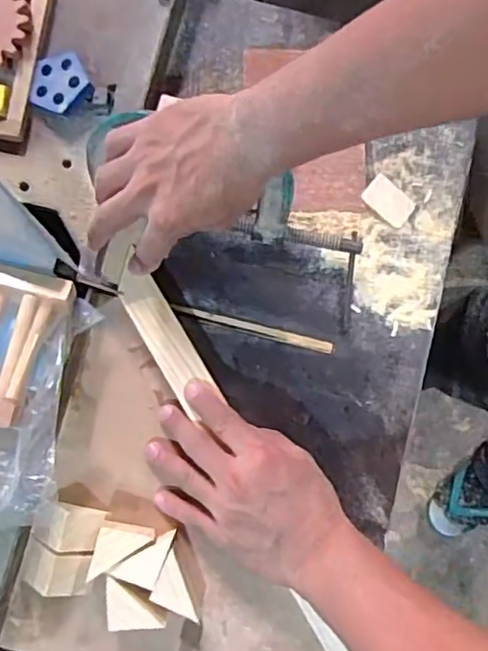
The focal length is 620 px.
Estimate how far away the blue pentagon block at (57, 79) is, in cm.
55.8
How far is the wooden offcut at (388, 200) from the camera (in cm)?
56.7
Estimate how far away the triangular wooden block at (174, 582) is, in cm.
50.3
